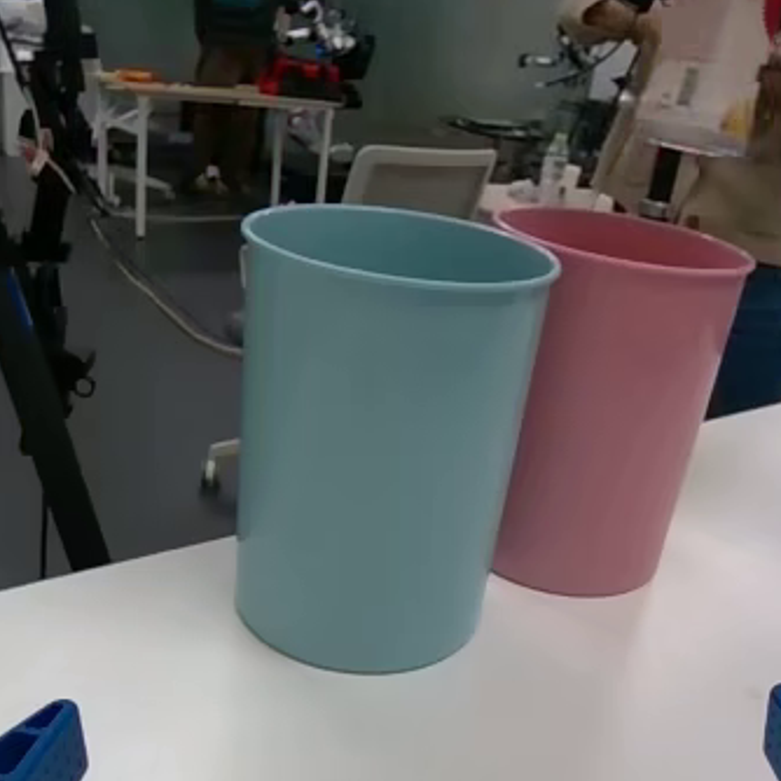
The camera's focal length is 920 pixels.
Planning a pinch grasp on the blue bin at (384,396): how wide is it (centimeters)? No need to be exact.
about 13 centimeters
distance from the blue bin at (384,396) to the pink bin at (634,340) (centimeters)? No need to be exact.
about 16 centimeters
Could you tell me how long the blue bin at (384,396) is in the real world (centimeters)? No need to be exact.
about 25 centimeters
